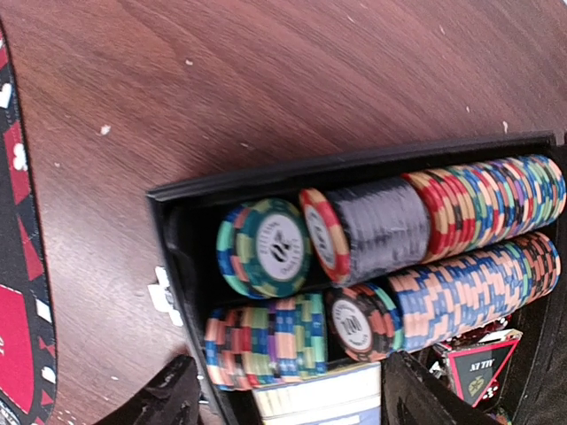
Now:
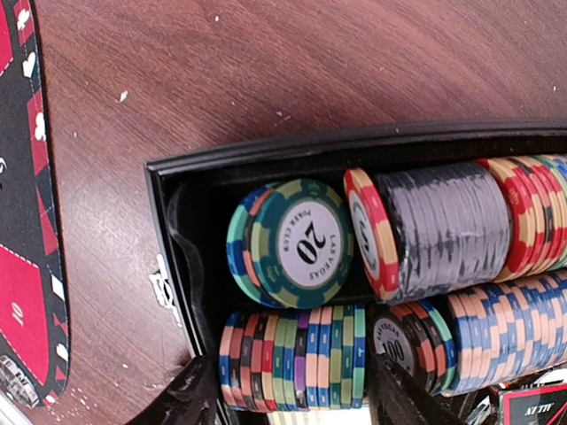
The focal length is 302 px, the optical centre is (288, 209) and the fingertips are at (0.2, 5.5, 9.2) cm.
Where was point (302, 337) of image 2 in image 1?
[272, 320]
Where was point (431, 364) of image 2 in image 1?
[382, 328]
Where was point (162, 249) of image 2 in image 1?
[164, 261]
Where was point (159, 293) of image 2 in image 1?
[159, 300]
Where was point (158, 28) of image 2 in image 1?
[135, 69]
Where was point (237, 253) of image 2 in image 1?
[228, 258]
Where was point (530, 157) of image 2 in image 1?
[442, 168]
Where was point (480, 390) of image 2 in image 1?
[427, 350]
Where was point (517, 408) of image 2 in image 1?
[463, 365]
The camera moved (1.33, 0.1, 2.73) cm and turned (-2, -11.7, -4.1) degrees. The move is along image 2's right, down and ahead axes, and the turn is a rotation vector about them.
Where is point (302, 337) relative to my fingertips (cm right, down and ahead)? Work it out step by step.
Same point in image 1: (272, 320)
Lens distortion: small
Corrected for the turn = (272, 320) rotated by (2, 11.7, 4.1) degrees = (326, 310)
Parallax in y = 310 − 337 = -27 px
Pixels from centre = 310 − 209 = 101 px
Depth = (focal length × move down − pixels from centre × move ahead) / parallax = (302 × 0.1 − 101 × 2.73) / (-27) = (30.2 − 275.73) / (-27) = -245.53 / (-27) = 9.1 cm
Right of the camera ≈ 0.5 cm
Down from the camera ≈ 4.1 cm
From the fingertips = (right, down, depth) − fingertips = (0.5, 4.1, 9.1) − (0.2, 5.5, 9.2) = (0.3, -1.4, -0.1) cm
Would closing now pinch that exact spot? maybe
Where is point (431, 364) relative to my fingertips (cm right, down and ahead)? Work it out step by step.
Same point in image 1: (382, 328)
Lens distortion: too large to triangulate
Depth by eye ≈ 7.7 cm
Right of the camera ≈ 4.4 cm
Down from the camera ≈ 4.7 cm
From the fingertips = (right, down, depth) − fingertips = (4.4, 4.7, 7.7) − (0.2, 5.5, 9.2) = (4.2, -0.8, -1.5) cm
Would closing now pinch that exact spot? maybe
